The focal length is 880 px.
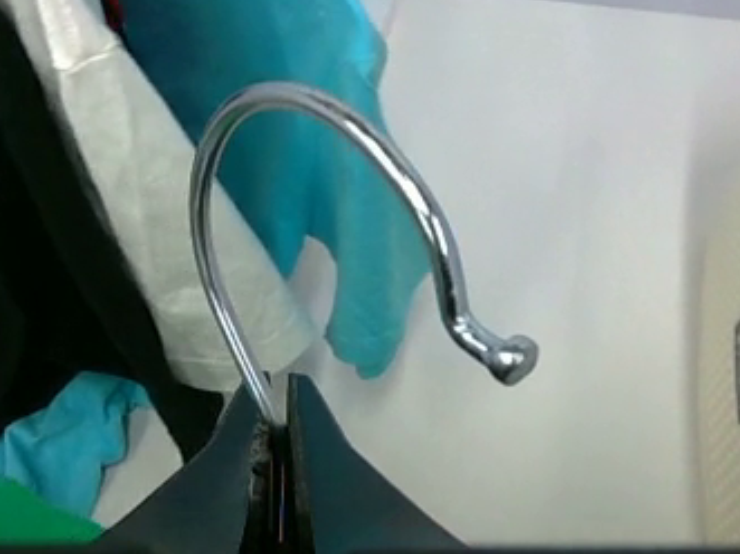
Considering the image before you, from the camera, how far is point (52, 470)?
1.801 ft

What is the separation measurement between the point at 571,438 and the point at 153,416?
0.274m

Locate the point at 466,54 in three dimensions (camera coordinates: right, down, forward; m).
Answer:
(0.078, -0.185, 0.740)

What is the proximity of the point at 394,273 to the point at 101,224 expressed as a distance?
0.497 feet

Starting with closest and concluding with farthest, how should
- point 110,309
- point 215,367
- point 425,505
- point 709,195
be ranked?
point 110,309 → point 215,367 → point 425,505 → point 709,195

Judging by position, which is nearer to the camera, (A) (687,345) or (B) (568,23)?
(A) (687,345)

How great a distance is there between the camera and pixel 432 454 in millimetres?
566

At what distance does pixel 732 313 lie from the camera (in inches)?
20.24

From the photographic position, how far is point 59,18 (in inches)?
11.10

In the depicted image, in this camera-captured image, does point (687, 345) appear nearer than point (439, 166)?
Yes

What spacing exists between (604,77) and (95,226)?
0.487 m

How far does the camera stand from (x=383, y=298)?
17.88 inches

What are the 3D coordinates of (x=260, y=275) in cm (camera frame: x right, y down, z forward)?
(-5.3, -0.1, 41.6)

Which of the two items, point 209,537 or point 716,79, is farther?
point 716,79

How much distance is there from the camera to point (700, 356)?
22.81 inches

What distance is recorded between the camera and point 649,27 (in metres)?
0.747

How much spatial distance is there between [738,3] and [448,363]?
1.289ft

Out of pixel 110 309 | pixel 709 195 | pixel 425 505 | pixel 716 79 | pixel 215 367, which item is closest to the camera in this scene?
pixel 110 309

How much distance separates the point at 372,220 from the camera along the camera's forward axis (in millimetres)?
413

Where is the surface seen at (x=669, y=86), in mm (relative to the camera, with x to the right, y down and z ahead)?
(235, -151, 715)

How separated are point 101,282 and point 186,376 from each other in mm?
73

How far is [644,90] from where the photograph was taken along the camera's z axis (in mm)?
713

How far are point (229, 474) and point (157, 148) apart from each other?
254 mm
